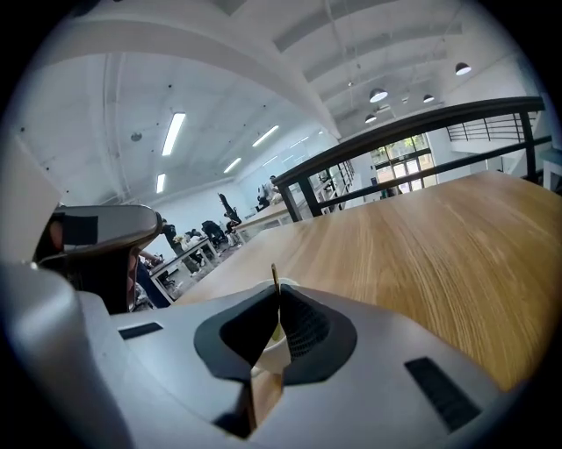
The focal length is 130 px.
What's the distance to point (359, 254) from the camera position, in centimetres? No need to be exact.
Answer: About 26 centimetres from the camera.
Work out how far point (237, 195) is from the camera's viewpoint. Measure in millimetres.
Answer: I'd estimate 6535 millimetres.
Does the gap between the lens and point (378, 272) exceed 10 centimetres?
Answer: Yes
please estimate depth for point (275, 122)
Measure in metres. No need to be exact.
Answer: Close to 4.61 metres.
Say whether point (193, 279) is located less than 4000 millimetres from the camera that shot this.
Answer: Yes
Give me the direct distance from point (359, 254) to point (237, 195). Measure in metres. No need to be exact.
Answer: Around 6.87 metres.
